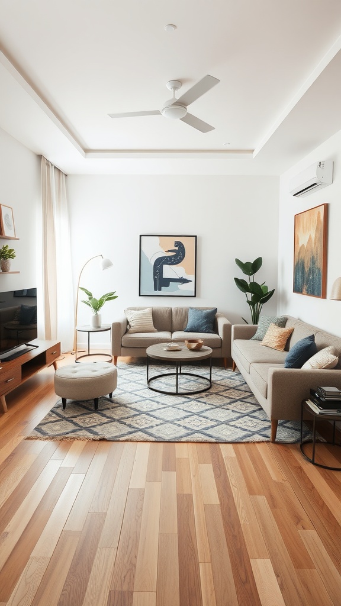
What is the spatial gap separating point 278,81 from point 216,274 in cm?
338

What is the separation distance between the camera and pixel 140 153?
539 centimetres

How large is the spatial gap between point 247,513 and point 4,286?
353 cm

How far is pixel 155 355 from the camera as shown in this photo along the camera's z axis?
13.9 ft

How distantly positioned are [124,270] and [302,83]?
386cm

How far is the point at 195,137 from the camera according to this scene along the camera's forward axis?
4.83 m

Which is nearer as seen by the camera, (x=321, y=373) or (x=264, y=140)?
(x=321, y=373)

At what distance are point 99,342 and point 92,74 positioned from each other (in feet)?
13.9

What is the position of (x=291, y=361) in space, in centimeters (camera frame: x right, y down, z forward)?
(104, 50, 349)

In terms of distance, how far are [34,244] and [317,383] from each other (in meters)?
4.06

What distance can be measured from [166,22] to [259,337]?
3566 millimetres

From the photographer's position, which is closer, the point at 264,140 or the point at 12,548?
the point at 12,548

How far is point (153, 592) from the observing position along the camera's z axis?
5.49ft

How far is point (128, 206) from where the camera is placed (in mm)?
6422

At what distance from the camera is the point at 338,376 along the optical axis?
9.96 ft

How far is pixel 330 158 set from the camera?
4.32 metres

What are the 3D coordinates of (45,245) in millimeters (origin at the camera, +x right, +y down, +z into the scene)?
(-1732, -794, 5652)

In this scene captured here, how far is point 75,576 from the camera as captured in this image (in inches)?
68.7

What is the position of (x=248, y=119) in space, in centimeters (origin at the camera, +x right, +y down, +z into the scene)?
(82, -192, 426)

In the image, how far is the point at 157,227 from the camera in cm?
644

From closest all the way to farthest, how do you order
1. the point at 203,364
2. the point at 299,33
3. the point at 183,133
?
the point at 299,33 → the point at 183,133 → the point at 203,364

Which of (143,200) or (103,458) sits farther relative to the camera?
(143,200)

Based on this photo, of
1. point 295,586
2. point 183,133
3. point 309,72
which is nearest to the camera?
point 295,586
